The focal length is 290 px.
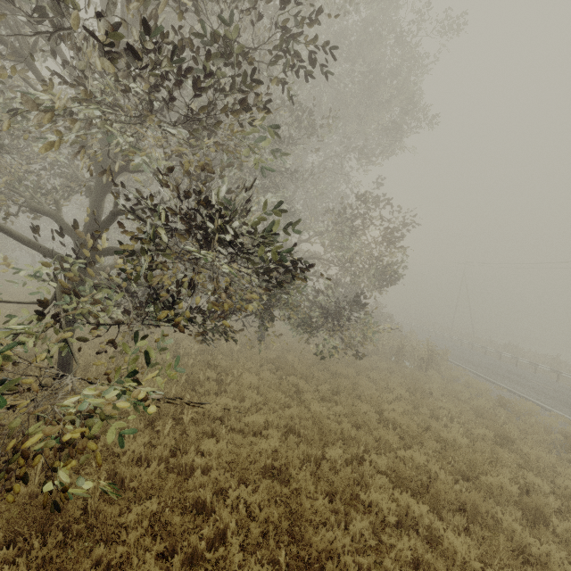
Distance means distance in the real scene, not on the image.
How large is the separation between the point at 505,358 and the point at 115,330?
34.0 metres

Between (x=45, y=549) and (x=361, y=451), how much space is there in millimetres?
5955

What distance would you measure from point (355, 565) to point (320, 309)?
9608 millimetres

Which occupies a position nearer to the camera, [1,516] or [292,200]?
[1,516]

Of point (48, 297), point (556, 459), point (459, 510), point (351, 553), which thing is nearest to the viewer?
point (351, 553)

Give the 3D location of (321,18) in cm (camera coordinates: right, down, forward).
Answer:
(151, -1114, 1190)

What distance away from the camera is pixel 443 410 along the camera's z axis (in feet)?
33.9

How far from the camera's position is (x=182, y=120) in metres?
5.32

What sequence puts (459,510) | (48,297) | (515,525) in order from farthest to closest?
(48,297) > (459,510) > (515,525)

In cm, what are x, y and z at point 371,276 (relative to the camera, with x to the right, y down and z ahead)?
(378, -41, 1255)

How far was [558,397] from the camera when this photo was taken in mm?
15656

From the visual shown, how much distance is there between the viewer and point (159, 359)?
33.8 ft

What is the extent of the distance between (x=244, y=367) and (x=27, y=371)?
6271 millimetres

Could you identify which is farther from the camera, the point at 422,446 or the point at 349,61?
the point at 349,61

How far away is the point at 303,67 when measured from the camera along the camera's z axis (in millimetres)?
4191

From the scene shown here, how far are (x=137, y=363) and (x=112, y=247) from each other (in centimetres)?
415

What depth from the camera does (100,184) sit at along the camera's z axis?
709 cm

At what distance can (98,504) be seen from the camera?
435 centimetres

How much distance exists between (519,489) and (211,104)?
33.8ft

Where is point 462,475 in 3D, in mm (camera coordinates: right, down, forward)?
(4272, 4595, 6887)

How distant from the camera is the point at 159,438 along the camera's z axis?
6.13m

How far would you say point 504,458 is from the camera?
729 cm
